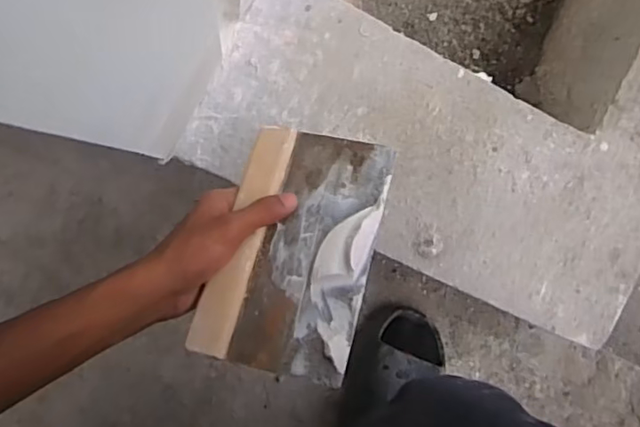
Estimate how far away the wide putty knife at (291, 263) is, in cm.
42.5
